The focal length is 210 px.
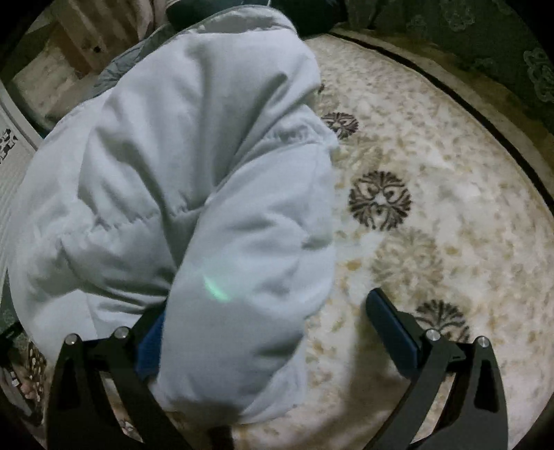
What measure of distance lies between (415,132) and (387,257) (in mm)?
122

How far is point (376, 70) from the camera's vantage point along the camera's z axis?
0.217 metres

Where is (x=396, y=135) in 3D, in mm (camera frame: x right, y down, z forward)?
(107, -80, 153)

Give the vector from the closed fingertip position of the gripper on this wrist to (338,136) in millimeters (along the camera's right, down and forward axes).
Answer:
(57, -120, 51)

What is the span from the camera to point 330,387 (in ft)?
0.295

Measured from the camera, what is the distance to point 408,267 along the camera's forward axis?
4.12 inches

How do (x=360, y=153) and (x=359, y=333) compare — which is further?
(x=360, y=153)

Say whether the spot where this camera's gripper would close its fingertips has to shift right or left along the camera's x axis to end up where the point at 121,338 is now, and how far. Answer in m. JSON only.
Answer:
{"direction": "left", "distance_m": 0.060}

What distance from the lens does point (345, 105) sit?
0.201 m

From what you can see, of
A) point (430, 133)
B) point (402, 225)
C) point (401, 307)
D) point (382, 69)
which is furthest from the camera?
point (382, 69)

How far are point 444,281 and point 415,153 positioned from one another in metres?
0.104

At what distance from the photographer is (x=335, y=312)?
0.369 feet

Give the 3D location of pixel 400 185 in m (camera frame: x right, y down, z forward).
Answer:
(0.090, -0.029, 0.131)

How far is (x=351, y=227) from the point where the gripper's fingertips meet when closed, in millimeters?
60

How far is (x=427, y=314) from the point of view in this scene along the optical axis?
0.282 ft

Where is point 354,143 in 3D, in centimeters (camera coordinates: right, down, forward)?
(6.9, -7.3, 16.8)

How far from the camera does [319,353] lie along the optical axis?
103 millimetres

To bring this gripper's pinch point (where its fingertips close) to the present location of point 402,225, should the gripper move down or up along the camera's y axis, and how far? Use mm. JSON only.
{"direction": "up", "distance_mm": 36}

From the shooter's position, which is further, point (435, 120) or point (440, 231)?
point (435, 120)

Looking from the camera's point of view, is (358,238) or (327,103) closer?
(358,238)

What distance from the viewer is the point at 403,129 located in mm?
153

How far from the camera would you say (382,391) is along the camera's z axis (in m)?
0.077

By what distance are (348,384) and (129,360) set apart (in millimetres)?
107

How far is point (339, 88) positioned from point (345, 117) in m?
0.075

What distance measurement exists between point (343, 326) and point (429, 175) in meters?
0.122

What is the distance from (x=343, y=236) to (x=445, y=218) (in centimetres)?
7.2

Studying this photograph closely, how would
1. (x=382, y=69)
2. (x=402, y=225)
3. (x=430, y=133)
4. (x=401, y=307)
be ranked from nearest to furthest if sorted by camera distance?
(x=401, y=307) < (x=402, y=225) < (x=430, y=133) < (x=382, y=69)
